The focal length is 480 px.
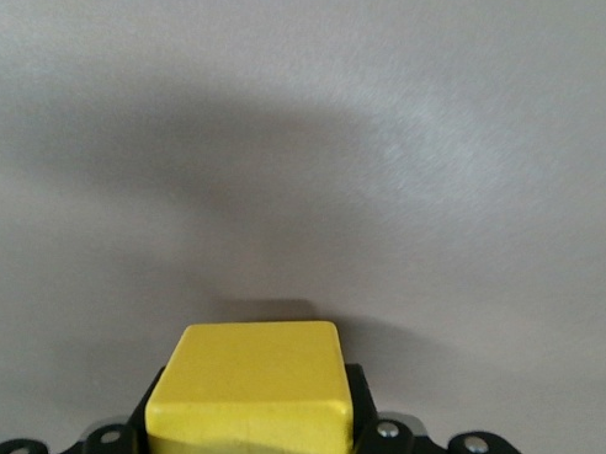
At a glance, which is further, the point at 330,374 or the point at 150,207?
the point at 150,207

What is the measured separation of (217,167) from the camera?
164 mm

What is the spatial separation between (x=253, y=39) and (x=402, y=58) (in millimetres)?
50

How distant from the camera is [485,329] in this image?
0.579 feet

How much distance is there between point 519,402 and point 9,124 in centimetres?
21.0

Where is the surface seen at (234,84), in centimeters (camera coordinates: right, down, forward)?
(-2.3, -4.8, 15.9)

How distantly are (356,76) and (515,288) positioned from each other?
9.5 centimetres

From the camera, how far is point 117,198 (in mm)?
166

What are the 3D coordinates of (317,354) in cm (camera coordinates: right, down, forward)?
(0.4, 3.6, 13.4)

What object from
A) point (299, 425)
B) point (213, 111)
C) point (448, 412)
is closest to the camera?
point (299, 425)

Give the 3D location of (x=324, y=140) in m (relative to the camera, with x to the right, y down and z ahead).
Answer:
(0.007, -0.030, 0.163)

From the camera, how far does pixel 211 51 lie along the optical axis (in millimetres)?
157

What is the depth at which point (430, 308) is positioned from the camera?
17.5 centimetres

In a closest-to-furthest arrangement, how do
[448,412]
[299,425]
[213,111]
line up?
[299,425] → [213,111] → [448,412]

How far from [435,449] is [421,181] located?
0.086m

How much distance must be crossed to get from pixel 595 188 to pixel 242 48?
13.2 cm

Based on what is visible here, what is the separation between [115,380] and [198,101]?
0.353 feet

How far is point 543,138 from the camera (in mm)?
164

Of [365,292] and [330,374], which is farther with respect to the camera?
[365,292]

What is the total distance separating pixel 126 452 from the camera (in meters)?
0.107

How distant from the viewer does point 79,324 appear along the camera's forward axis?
17.4cm

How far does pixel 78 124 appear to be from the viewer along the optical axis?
0.161 metres

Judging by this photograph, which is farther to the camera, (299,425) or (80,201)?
(80,201)
